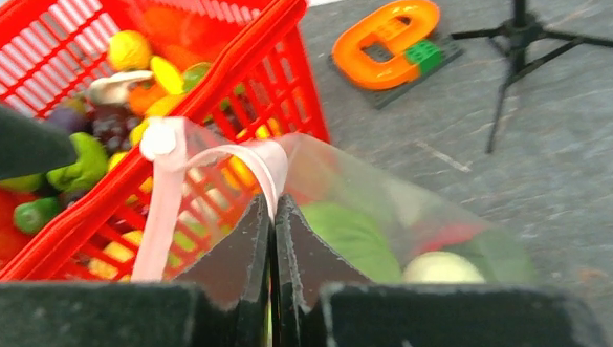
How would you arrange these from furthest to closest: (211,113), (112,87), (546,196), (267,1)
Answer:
(112,87), (546,196), (267,1), (211,113)

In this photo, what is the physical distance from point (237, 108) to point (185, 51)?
286 millimetres

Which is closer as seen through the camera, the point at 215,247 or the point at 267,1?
the point at 215,247

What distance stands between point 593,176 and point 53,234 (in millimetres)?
432

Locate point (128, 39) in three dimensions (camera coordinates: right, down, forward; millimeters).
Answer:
(-251, -189, 614)

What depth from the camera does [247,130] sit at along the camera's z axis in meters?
0.350

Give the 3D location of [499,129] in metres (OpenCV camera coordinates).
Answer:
(0.197, -0.046, 0.476)

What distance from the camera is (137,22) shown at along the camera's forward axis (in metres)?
0.621

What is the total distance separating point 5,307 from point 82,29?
0.678 meters

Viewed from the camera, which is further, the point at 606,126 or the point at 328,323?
the point at 606,126

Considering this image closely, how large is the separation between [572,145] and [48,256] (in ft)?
1.464

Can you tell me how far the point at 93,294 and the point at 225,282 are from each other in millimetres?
47

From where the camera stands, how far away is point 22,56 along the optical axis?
0.588 m

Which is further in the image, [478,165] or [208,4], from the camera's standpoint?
[478,165]

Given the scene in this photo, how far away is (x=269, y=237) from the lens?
0.109 metres

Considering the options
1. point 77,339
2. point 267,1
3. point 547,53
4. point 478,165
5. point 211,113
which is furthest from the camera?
point 547,53

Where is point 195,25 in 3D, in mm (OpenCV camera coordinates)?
(-123, -163, 486)

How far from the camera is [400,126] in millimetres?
522

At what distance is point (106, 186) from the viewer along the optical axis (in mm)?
261

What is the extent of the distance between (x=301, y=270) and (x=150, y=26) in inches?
23.44

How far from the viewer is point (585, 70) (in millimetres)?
480

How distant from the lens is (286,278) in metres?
0.082

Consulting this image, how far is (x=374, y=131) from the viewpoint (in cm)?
53.1
